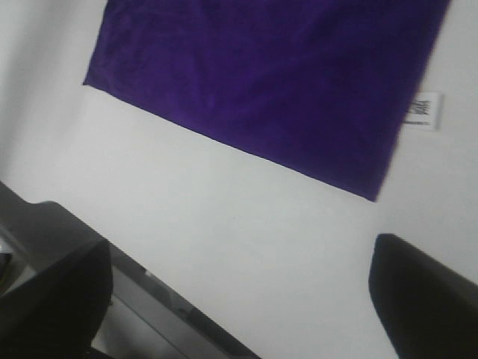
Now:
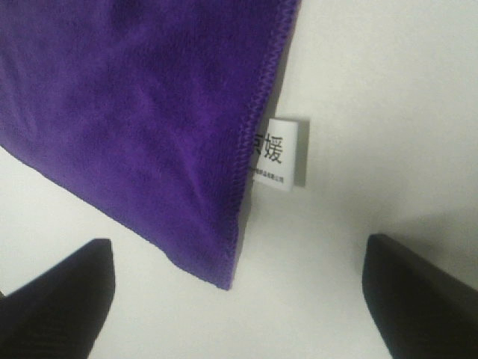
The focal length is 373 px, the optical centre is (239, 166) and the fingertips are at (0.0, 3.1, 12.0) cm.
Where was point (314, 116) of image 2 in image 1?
[447, 93]
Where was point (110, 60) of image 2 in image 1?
[301, 61]
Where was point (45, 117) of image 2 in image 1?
[227, 96]
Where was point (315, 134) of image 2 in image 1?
[448, 102]
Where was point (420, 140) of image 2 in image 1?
out of view
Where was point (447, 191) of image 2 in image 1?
out of view
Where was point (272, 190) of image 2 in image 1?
[418, 132]
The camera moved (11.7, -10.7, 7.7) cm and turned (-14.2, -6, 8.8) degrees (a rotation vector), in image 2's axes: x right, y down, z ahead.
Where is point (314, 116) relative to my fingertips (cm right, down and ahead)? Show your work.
Same point in image 1: (447, 93)
Lens distortion: small
Corrected for the turn = (447, 93) rotated by (14.2, 6, -8.8) degrees = (502, -61)
Shift in x = 502 - 314 = 188 px
Pixels from centre = 502 - 239 = 263 px
Depth = (focal length * move right - pixels from centre * move ahead) / shift = (373 * 11.7 - 263 * 7.7) / 188 = (4364.1 - 2025.1) / 188 = 2339 / 188 = 12.4 cm
Right of the camera = (x - centre x) * depth / focal length = (314 - 239) * 12.4 / 373 = 2.5 cm
Down from the camera = (y - centre y) * depth / focal length = (116 - 166) * 12.4 / 373 = -1.7 cm
Offset = (right, down, depth) - fingertips = (2.5, -1.7, 12.4) - (0.0, 3.1, 12.0) = (2.5, -4.8, 0.4) cm
Between the fingers? no
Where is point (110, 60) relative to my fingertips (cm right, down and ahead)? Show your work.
Same point in image 1: (301, 61)
Lens distortion: small
Corrected for the turn = (301, 61) rotated by (14.2, 6, -8.8) degrees = (325, -65)
Shift in x = 325 - 110 = 215 px
Pixels from centre = 325 - 239 = 86 px
Depth = (focal length * move right - pixels from centre * move ahead) / shift = (373 * 11.7 - 86 * 7.7) / 215 = (4364.1 - 662.2) / 215 = 3701.9 / 215 = 17.2 cm
Right of the camera = (x - centre x) * depth / focal length = (110 - 239) * 17.2 / 373 = -5.9 cm
Down from the camera = (y - centre y) * depth / focal length = (60 - 166) * 17.2 / 373 = -4.9 cm
Offset = (right, down, depth) - fingertips = (-5.9, -4.9, 17.2) - (0.0, 3.1, 12.0) = (-5.9, -8.0, 5.2) cm
Between the fingers? no
